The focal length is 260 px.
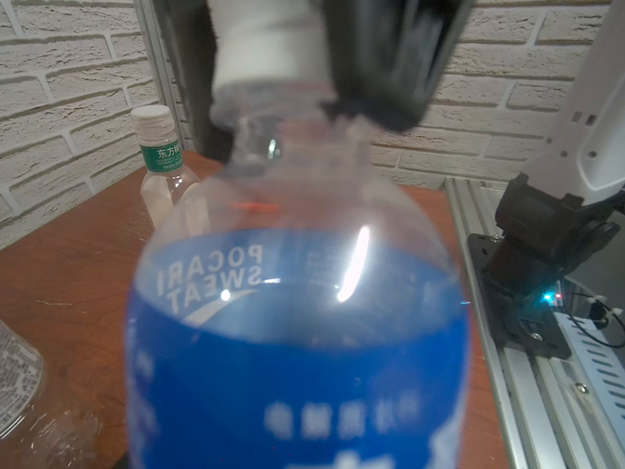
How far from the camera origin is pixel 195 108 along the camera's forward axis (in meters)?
0.07

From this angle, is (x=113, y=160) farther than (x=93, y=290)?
Yes

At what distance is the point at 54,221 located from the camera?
0.44 m

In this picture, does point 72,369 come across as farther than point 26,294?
No

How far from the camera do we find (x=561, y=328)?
353 mm

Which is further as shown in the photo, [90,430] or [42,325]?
[42,325]

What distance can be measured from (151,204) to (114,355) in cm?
16.7

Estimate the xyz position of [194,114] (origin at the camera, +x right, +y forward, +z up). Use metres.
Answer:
(-0.034, 0.072, 0.032)

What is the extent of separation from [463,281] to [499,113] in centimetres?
34.2

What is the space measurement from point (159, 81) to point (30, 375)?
738 millimetres

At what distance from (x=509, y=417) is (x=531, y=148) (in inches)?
19.80

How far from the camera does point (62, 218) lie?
0.45m

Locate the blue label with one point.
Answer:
(298, 324)

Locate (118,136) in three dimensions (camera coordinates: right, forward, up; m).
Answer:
(-0.474, 0.596, 0.224)

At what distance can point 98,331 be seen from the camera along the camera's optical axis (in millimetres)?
287

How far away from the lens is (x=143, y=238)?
42.0 centimetres

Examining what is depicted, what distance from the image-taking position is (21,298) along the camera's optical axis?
0.31 m

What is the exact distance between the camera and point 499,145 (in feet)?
1.91
